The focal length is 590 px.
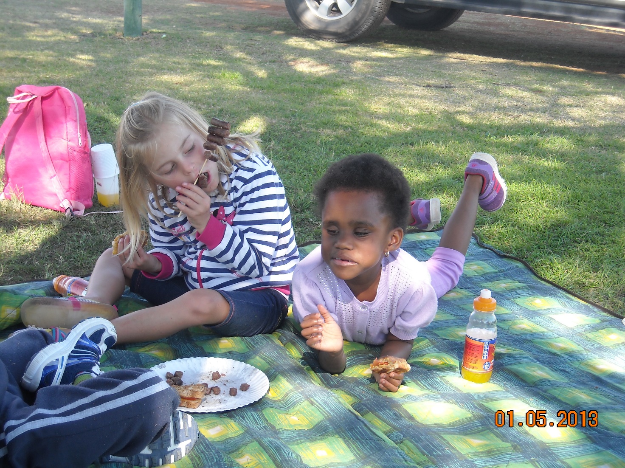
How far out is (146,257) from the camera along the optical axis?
271 centimetres

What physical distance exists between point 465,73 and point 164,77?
3.86 m

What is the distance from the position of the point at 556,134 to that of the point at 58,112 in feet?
14.1

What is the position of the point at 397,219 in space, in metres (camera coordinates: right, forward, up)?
(0.33, 2.26, 0.06)

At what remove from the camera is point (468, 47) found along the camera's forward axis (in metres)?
9.59

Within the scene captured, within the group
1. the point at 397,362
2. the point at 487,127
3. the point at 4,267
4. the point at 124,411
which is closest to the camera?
the point at 124,411

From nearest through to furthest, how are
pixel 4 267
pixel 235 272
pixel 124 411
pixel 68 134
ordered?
1. pixel 124 411
2. pixel 235 272
3. pixel 4 267
4. pixel 68 134

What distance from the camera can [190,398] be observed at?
2.13 metres

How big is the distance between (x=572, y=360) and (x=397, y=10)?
9.59 m

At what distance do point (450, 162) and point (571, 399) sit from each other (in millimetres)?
2870

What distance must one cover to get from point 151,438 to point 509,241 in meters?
2.71

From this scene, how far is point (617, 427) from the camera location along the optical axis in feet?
6.89

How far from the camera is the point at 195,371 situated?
2344 millimetres

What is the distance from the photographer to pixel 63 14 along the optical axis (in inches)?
415

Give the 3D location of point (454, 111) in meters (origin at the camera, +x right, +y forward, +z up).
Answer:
(1.49, 6.18, 1.29)

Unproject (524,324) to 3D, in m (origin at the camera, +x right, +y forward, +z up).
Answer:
(1.02, 2.84, -0.43)

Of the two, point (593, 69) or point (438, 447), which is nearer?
point (438, 447)

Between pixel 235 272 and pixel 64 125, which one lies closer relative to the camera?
pixel 235 272

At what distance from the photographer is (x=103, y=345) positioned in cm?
227

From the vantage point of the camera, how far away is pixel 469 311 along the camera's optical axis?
298cm

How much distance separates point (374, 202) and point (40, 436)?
52.0 inches

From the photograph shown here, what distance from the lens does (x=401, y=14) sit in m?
10.8

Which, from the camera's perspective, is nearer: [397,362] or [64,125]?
[397,362]
